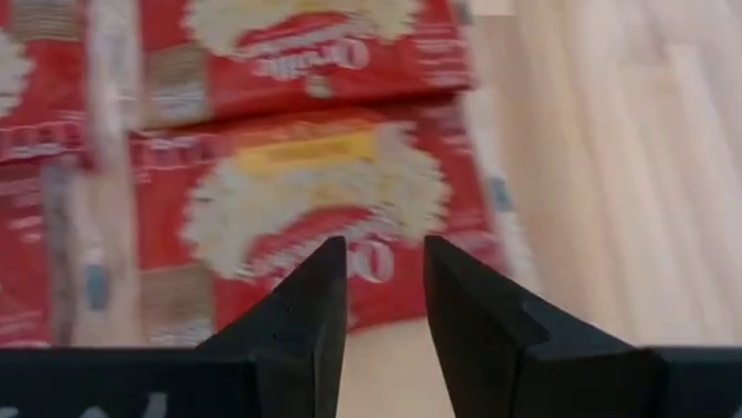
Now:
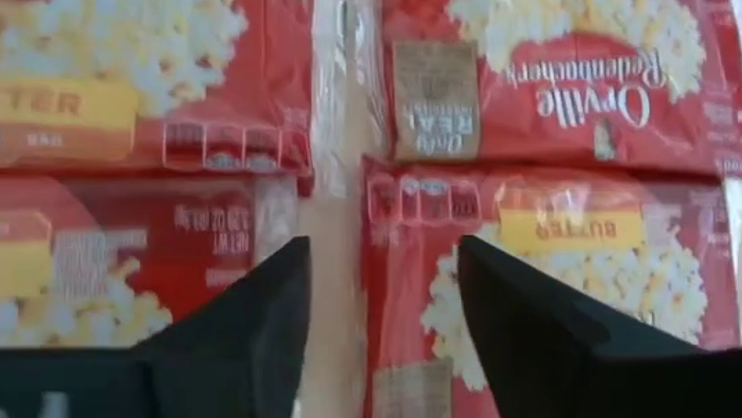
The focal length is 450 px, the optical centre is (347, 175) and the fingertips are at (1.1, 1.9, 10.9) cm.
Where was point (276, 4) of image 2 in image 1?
[55, 48]
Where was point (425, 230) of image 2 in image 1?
[178, 171]
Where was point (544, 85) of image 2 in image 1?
[265, 56]
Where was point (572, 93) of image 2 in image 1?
[290, 57]
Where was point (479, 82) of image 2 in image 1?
[208, 65]
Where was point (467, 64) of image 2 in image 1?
[199, 55]
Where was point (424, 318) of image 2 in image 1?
[178, 233]
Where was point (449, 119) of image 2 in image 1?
[185, 94]
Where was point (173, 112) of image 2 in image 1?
out of view
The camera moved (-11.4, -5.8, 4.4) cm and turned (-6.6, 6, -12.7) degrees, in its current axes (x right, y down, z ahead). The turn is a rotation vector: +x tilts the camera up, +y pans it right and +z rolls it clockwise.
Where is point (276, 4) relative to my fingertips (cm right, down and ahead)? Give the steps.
Match in image 1: (55, 48)
Lens distortion: small
Without the rotation = (55, 48) rotated by (6.6, -6, 12.7) degrees = (13, -98)
Parallax in x = 13 - 276 = -263 px
Pixels from centre = 13 - 347 = -334 px
Depth = (focal length × move right - pixels from centre × move ahead) / parallax = (450 × (-11.4) - (-334) × 4.4) / (-263) = (-5130 - (-1469.6)) / (-263) = -3660.4 / (-263) = 13.9 cm
Right of the camera = (x - centre x) × depth / focal length = (276 - 347) × 13.9 / 450 = -2.2 cm
Down from the camera = (y - centre y) × depth / focal length = (4 - 175) × 13.9 / 450 = -5.3 cm
Offset = (right, down, depth) - fingertips = (-2.2, -5.3, 13.9) - (1.1, 1.9, 10.9) = (-3.3, -7.2, 3.0) cm
Is that point where the fingertips would close? no
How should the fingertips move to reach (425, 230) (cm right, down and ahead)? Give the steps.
Match in image 1: (178, 171)
Lens distortion: small
Without the rotation = (178, 171) rotated by (6.6, -6, 12.7) degrees = (131, 73)
Parallax in x = 131 - 425 = -294 px
Pixels from centre = 131 - 347 = -216 px
Depth = (focal length × move right - pixels from centre × move ahead) / parallax = (450 × (-11.4) - (-216) × 4.4) / (-294) = (-5130 - (-950.4)) / (-294) = -4179.6 / (-294) = 14.2 cm
Right of the camera = (x - centre x) × depth / focal length = (425 - 347) × 14.2 / 450 = 2.5 cm
Down from the camera = (y - centre y) × depth / focal length = (230 - 175) × 14.2 / 450 = 1.7 cm
Offset = (right, down, depth) - fingertips = (2.5, 1.7, 14.2) - (1.1, 1.9, 10.9) = (1.4, -0.2, 3.3) cm
Is that point where the fingertips would close? no
